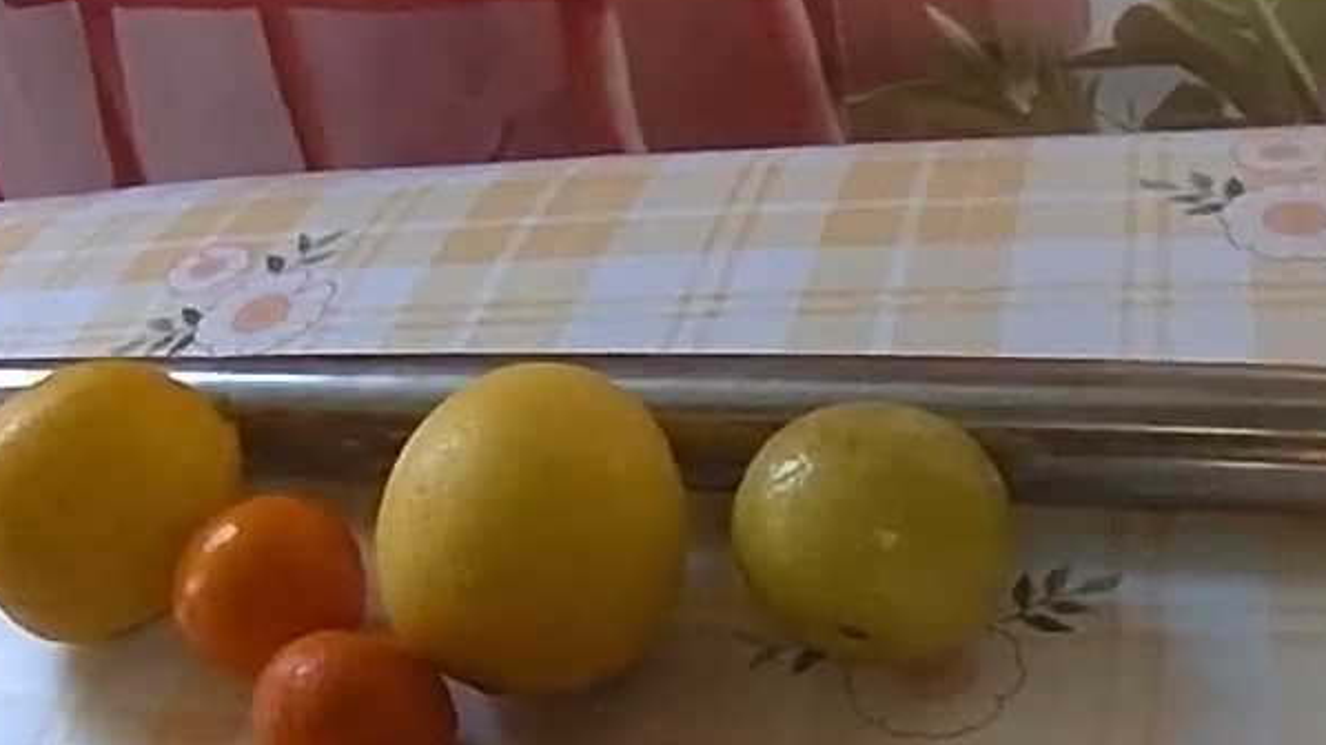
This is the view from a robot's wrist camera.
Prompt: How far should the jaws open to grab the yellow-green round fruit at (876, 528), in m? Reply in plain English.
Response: The real width of the yellow-green round fruit at (876, 528) is roughly 0.047 metres.

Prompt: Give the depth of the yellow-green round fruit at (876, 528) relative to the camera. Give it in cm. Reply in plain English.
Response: The distance between the lens and the yellow-green round fruit at (876, 528) is 27.0 centimetres.

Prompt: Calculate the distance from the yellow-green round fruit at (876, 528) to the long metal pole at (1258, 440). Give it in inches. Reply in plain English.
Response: Measured point to point, the yellow-green round fruit at (876, 528) and the long metal pole at (1258, 440) are 3.0 inches apart.

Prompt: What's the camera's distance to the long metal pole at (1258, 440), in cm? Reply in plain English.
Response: Seen from the camera, the long metal pole at (1258, 440) lies at a depth of 28.9 centimetres.

